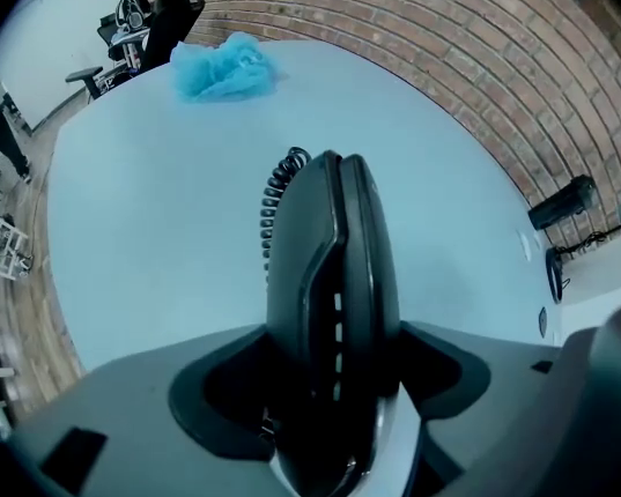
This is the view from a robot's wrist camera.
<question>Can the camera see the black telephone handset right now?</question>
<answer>yes</answer>
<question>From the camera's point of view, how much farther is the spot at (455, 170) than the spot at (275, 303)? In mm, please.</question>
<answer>118 mm</answer>
